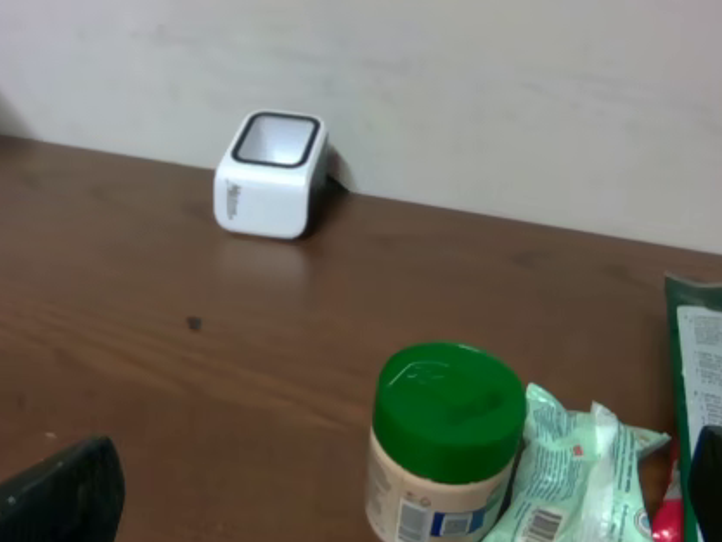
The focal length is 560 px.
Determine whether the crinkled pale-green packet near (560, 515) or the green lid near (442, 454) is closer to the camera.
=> the green lid
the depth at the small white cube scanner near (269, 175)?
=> ~511 mm
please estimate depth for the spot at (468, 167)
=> ~590 mm
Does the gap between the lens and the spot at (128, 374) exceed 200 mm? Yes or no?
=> yes
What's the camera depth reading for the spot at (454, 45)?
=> ~538 mm
